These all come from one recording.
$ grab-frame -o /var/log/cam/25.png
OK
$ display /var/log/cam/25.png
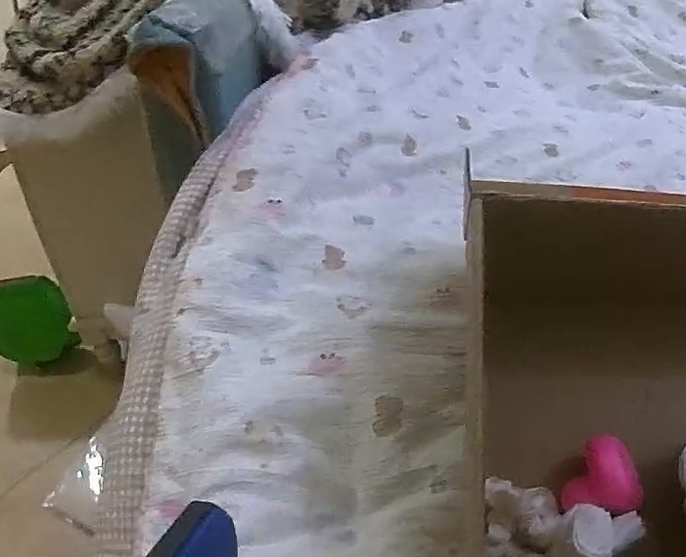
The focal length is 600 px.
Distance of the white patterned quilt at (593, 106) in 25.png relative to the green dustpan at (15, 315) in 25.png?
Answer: 106.1 centimetres.
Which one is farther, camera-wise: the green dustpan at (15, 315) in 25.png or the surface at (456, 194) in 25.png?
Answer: The green dustpan at (15, 315) in 25.png.
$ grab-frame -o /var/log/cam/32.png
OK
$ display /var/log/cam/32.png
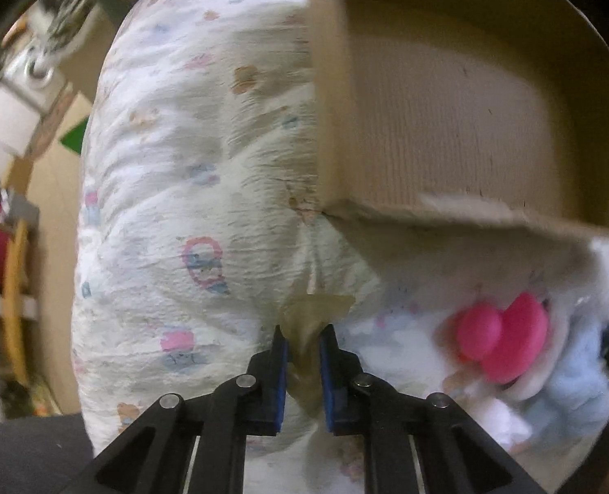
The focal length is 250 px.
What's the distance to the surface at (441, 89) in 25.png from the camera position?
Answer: 74.1 centimetres.
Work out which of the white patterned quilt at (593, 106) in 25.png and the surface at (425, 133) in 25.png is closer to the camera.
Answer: The surface at (425, 133) in 25.png.
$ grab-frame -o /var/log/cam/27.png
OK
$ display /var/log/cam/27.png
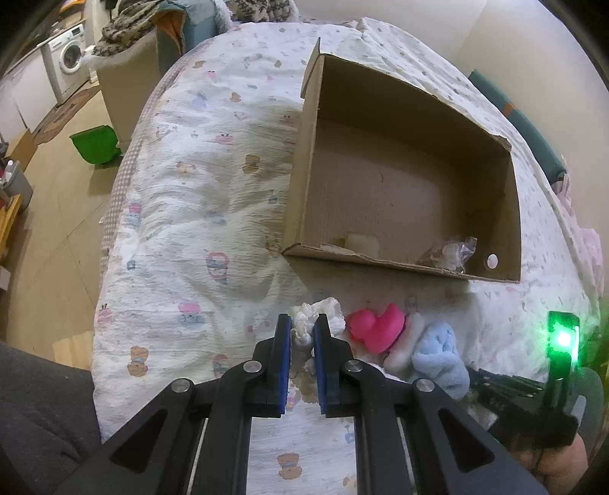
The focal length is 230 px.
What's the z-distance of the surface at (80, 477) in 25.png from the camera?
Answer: 92.2 centimetres.
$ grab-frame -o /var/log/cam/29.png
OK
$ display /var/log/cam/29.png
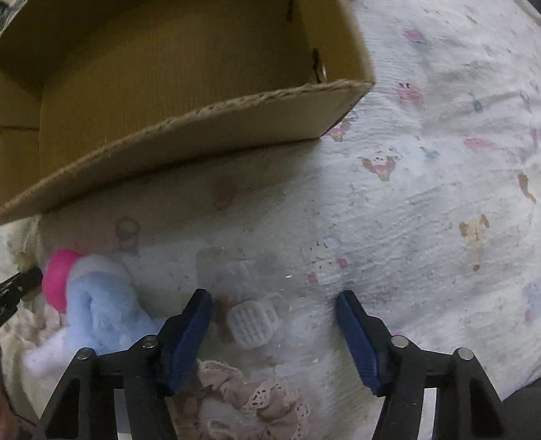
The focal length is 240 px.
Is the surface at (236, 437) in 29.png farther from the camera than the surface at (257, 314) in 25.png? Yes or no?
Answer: No.
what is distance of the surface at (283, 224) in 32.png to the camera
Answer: 12.0 centimetres.
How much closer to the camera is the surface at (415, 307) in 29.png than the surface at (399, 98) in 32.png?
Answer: 2.6 centimetres.
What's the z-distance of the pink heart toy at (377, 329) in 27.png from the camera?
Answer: 18.9 centimetres.
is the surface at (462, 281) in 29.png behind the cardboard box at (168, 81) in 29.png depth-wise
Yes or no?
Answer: No.
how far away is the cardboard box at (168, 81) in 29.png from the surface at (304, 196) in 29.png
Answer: 13.0 centimetres.
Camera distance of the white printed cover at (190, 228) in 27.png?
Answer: 20.5 centimetres.
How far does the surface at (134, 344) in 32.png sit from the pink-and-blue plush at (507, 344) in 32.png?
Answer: 18.8 centimetres.
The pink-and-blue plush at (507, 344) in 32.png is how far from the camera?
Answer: 8.2 centimetres.
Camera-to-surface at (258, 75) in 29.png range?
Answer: 13.8 centimetres.
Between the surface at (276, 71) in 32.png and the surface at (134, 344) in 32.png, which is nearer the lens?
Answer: The surface at (134, 344) in 32.png.
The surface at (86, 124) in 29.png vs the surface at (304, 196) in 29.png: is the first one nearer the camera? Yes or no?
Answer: No.
